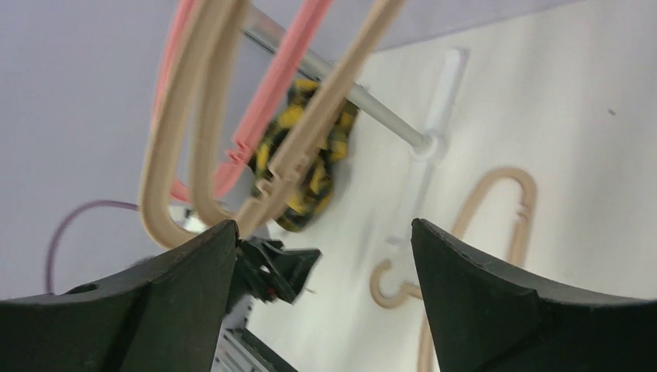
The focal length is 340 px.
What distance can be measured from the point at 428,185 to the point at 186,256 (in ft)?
1.684

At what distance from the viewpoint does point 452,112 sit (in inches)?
22.67

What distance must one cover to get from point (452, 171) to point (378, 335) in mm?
295

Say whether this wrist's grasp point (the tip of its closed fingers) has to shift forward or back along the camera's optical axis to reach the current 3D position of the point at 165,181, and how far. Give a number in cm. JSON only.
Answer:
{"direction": "forward", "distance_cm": 3.2}

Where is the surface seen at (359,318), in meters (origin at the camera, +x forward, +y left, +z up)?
(0.585, -0.058, -0.229)

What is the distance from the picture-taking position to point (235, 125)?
32.42 inches

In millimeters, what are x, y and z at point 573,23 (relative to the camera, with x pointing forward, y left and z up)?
(479, -356, 236)

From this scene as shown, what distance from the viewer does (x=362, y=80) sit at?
76.8 centimetres

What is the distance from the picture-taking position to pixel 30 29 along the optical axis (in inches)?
21.95

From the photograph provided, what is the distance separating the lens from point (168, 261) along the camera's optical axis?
96mm

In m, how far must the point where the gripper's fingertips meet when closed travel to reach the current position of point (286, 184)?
0.100

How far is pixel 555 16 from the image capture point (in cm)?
50.1

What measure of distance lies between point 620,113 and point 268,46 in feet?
2.343

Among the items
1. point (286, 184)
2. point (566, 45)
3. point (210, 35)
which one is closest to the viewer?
point (210, 35)

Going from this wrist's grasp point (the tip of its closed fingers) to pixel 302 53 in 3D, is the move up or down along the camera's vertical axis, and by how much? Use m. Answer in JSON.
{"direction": "up", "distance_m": 0.148}

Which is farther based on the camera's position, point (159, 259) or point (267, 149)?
point (267, 149)

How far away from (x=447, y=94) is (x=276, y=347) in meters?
0.606

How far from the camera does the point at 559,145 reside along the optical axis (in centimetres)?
44.4

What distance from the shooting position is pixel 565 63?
0.470 metres

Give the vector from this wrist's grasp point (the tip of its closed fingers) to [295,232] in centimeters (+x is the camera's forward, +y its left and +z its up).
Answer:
(60.2, 6.9, -8.4)

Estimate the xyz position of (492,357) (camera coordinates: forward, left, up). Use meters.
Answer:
(0.077, -0.038, -0.040)

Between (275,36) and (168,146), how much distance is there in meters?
0.236

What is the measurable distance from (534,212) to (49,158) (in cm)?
78.7

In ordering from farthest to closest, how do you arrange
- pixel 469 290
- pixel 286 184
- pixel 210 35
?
pixel 286 184, pixel 210 35, pixel 469 290

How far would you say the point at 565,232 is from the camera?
1.343 feet

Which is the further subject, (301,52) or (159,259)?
(301,52)

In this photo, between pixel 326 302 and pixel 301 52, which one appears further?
pixel 326 302
